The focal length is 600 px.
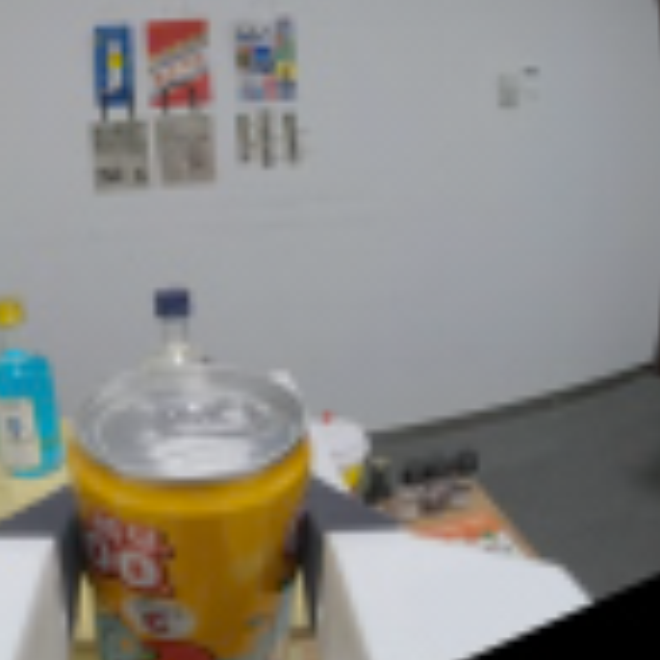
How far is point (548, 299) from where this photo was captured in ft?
8.10

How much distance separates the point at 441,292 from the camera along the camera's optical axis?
2291 mm

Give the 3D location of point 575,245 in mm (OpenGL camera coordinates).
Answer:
(1106, 306, -2436)

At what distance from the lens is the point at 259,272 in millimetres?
2058

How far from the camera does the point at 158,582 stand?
0.328ft

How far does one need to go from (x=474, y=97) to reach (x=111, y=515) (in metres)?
2.28

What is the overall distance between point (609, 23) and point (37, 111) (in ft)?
8.05

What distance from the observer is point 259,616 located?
113mm

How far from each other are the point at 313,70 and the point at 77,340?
126.9cm

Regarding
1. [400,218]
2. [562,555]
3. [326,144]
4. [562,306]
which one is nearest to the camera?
[562,555]

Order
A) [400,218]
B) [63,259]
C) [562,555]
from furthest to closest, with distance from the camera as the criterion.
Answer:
[400,218]
[63,259]
[562,555]

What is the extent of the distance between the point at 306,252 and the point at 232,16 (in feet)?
2.84

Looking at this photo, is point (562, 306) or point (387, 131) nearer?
point (387, 131)

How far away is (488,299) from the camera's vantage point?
7.768ft

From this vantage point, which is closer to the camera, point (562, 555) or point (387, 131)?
point (562, 555)

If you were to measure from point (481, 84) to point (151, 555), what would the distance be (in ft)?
7.55

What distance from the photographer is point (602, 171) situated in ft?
7.81

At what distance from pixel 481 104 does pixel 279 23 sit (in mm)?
842

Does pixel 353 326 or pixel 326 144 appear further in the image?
pixel 353 326

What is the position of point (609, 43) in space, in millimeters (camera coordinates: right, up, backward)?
(1358, 1160, -2227)

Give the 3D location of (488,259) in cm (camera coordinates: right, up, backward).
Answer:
(64.5, 25.4, -231.3)

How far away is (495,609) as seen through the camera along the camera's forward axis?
0.07 meters

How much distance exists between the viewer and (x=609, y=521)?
1776mm
